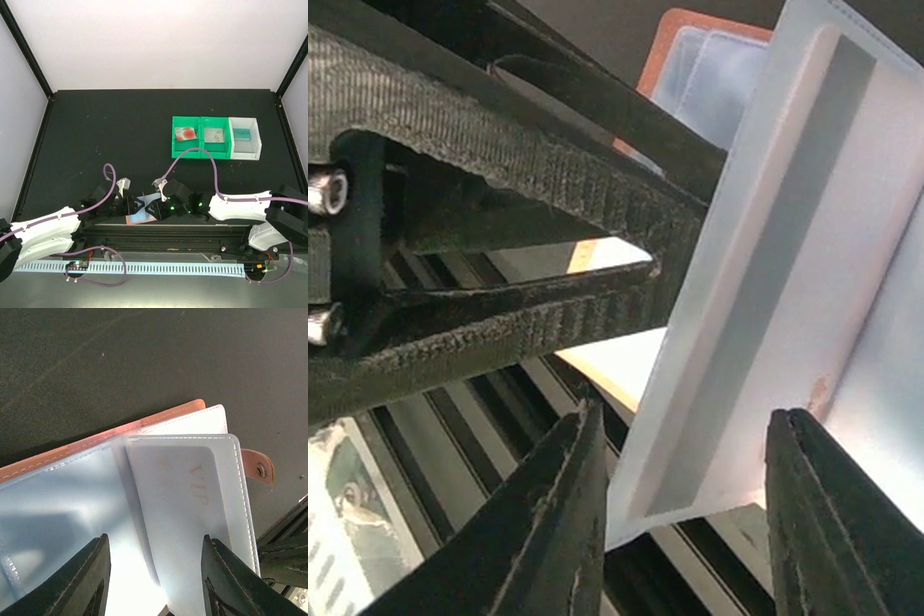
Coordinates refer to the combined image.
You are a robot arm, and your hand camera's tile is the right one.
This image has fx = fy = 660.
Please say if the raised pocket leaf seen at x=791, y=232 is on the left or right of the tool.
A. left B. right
B. right
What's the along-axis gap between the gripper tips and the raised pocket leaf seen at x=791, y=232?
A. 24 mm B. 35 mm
A. 24 mm
